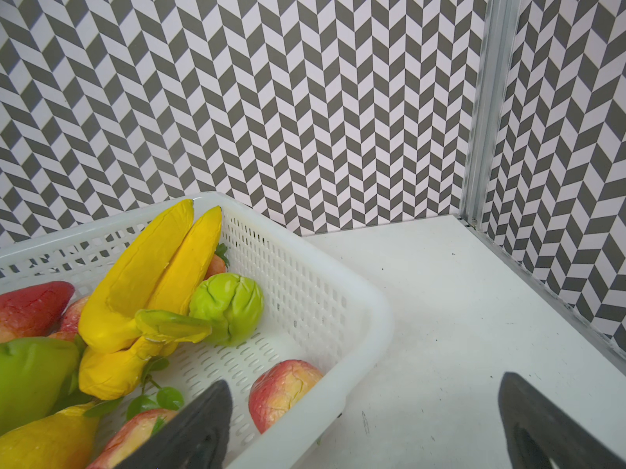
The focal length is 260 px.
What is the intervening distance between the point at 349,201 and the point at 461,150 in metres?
0.209

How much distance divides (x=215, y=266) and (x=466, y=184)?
0.424m

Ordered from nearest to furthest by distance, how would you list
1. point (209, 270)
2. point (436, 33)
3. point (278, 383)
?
point (278, 383)
point (209, 270)
point (436, 33)

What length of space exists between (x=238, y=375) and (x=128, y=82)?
387mm

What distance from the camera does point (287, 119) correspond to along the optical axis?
0.418m

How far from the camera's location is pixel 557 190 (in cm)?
28.8

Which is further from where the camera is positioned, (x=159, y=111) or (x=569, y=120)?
(x=159, y=111)

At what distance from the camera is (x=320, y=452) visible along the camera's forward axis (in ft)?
0.622

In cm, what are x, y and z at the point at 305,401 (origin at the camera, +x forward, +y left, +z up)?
(12.9, 0.3, -7.8)

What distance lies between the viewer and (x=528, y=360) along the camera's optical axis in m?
0.212

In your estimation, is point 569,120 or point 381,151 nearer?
point 569,120

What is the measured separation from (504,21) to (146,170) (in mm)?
565

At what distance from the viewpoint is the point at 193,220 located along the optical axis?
0.318m

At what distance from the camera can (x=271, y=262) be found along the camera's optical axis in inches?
10.59

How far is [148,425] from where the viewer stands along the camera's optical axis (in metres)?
0.191

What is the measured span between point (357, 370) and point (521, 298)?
0.842ft

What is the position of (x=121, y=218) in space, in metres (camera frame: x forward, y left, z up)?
(0.334, 0.209, 0.015)

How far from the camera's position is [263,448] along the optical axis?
0.381ft

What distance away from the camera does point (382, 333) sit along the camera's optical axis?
0.153m

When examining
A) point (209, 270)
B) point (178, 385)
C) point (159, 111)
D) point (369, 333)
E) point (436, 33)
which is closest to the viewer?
point (369, 333)

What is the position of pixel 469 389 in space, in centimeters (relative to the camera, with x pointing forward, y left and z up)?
(20.3, -13.5, -12.6)

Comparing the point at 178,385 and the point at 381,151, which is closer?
the point at 178,385

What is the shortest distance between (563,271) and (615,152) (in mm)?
143
